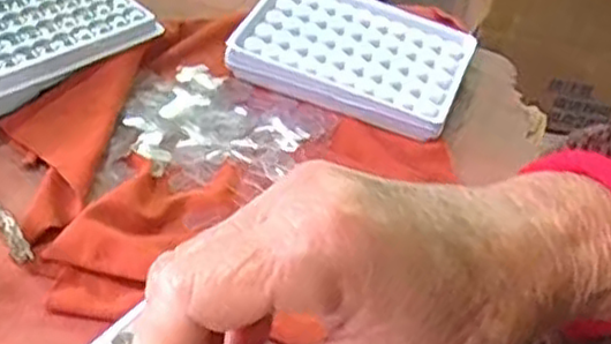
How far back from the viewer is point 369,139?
1.422 ft

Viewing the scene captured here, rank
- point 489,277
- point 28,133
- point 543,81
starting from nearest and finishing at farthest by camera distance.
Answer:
point 489,277, point 28,133, point 543,81

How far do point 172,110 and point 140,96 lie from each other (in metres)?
0.020

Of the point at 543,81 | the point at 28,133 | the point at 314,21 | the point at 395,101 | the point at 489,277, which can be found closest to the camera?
the point at 489,277

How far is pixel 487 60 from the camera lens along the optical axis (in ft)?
1.704

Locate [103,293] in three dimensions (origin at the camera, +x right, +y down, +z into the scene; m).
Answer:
(-0.086, 0.052, 0.330)

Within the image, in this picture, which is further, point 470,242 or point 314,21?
point 314,21

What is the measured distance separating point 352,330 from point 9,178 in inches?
8.88

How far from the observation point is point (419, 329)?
0.213 metres

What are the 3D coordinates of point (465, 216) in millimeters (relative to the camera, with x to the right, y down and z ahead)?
(46, 13, 232)

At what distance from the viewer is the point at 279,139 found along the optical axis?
1.391ft

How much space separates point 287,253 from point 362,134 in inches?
9.42

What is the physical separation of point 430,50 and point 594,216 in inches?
9.75

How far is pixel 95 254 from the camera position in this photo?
336 millimetres

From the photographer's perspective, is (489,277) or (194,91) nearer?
(489,277)

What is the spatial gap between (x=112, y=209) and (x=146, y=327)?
158 mm

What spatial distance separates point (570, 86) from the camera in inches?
49.04

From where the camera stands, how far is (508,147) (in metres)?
0.458

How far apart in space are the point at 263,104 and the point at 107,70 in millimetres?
89

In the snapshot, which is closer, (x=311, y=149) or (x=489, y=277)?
(x=489, y=277)

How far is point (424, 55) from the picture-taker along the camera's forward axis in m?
0.476

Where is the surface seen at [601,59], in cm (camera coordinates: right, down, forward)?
(44.3, -17.0, 121.5)

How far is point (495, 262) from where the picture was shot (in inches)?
8.84
